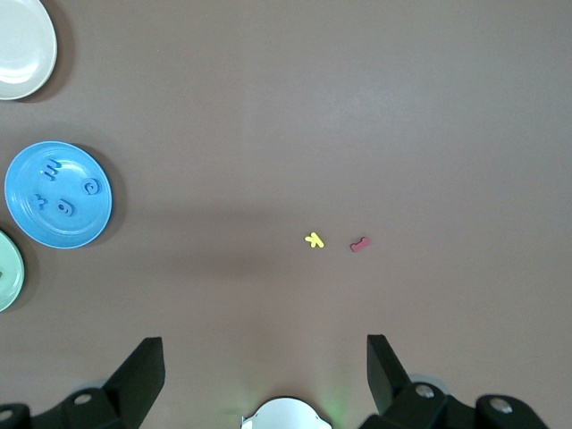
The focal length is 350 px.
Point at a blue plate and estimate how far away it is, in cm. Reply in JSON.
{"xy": [56, 187], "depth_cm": 64.3}
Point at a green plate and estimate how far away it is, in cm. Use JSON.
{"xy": [11, 258], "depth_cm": 66.2}
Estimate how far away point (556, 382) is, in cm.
69.4
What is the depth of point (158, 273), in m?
0.678
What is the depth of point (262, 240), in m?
0.658
